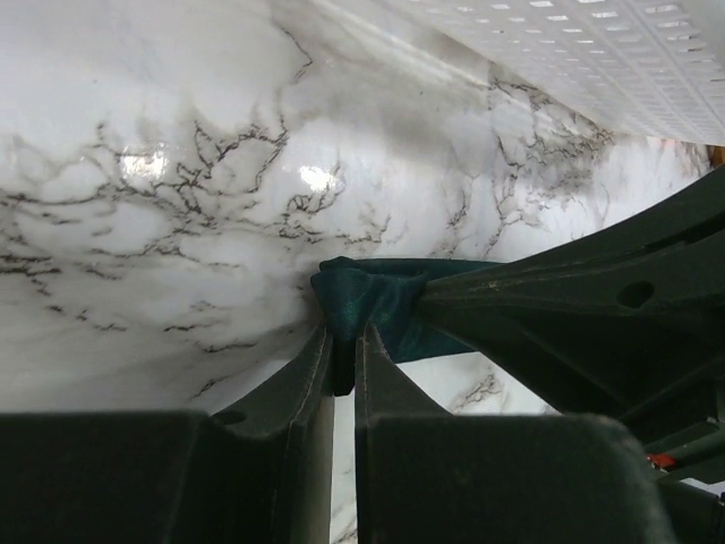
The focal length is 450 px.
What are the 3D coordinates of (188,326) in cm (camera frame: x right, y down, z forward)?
(-5.2, 1.4, 13.0)

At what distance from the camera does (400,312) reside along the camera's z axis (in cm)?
17.1

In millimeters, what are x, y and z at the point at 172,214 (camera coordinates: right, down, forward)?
(-54, -17, 123)

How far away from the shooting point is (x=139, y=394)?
0.122 metres

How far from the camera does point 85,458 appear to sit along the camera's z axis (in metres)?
0.032

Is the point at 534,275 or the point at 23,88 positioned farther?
the point at 534,275

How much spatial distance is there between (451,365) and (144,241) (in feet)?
0.505

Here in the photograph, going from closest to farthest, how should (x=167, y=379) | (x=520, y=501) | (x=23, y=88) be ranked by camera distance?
(x=520, y=501)
(x=23, y=88)
(x=167, y=379)

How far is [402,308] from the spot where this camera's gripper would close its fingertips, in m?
0.031

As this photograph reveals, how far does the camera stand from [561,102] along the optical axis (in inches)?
10.26

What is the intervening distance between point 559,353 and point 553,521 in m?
0.128

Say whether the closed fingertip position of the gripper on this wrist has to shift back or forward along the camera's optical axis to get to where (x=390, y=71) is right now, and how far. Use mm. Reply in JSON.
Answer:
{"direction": "forward", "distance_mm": 23}

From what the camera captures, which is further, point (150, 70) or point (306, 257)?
point (306, 257)

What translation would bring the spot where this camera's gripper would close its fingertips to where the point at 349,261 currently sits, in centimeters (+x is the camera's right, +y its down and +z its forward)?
(0.1, -2.4, 0.8)

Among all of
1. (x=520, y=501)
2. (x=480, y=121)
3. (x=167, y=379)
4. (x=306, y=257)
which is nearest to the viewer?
(x=520, y=501)

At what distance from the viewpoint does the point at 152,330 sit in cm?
12.3

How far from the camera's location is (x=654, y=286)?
0.114m

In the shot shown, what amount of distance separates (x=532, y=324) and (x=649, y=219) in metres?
0.047

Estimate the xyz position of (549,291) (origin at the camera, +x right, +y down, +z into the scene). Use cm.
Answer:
(5.7, 0.4, 13.6)

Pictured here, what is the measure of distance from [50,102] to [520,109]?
0.215m

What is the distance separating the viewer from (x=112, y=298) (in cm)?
11.5

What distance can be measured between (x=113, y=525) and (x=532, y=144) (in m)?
0.266

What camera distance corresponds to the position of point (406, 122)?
18.1cm

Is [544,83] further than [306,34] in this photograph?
Yes

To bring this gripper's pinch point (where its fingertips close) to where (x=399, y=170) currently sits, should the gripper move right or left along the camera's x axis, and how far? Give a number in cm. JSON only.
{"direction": "right", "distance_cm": 2.0}

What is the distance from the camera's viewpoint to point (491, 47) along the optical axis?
17.9 centimetres

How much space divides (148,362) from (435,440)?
11.2 cm
